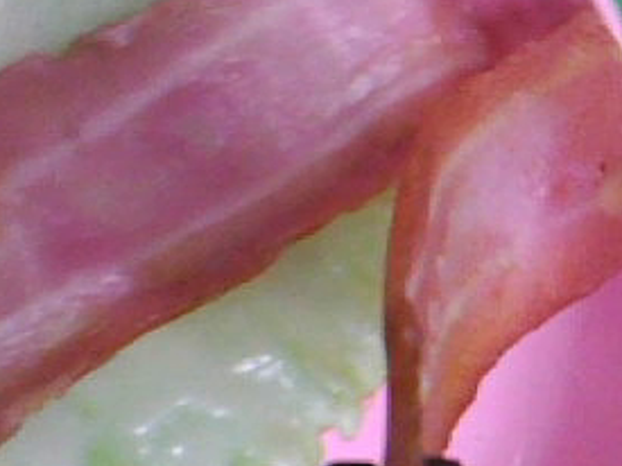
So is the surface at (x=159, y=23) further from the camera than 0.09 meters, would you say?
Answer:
Yes.
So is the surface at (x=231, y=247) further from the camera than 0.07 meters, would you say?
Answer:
Yes.
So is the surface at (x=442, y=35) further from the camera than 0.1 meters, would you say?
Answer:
Yes.
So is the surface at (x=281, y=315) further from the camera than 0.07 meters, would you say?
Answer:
Yes.
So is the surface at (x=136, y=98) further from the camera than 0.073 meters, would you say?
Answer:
Yes.
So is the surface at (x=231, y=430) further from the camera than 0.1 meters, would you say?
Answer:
Yes.
